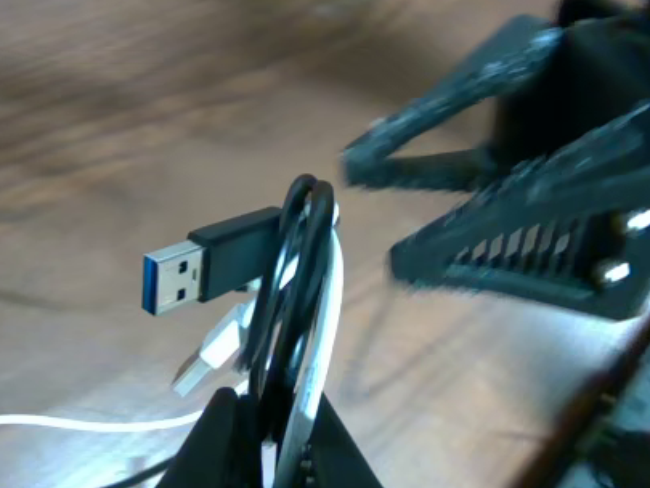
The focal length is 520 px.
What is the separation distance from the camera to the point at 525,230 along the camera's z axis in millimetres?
149

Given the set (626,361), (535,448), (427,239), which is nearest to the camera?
(427,239)

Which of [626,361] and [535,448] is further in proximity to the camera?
[626,361]

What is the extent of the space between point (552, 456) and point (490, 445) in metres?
0.071

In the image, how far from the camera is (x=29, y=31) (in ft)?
1.077

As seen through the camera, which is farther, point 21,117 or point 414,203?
point 414,203

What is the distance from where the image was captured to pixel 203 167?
1.212 ft

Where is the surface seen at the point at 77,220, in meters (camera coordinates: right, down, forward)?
(-0.160, -0.015, 0.320)

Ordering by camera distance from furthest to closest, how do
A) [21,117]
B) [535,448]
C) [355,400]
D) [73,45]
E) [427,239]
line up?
[535,448], [355,400], [73,45], [21,117], [427,239]

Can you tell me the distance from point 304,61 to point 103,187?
19.9 centimetres

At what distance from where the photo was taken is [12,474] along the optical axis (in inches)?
10.88

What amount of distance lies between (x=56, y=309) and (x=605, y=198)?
0.958 ft

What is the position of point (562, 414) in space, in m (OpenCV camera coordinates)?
(0.208, 0.152, 0.488)

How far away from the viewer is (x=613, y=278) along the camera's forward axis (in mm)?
157

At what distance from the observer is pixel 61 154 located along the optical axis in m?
0.323

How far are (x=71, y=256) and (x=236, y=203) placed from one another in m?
0.120

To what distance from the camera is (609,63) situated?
163 mm

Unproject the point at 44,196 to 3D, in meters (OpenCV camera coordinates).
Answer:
(-0.179, -0.030, 0.313)

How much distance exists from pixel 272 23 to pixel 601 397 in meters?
0.451

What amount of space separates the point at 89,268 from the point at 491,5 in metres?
0.487

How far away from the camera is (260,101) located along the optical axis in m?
0.404

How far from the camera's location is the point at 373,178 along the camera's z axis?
192 millimetres

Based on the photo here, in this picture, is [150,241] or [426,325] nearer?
[150,241]
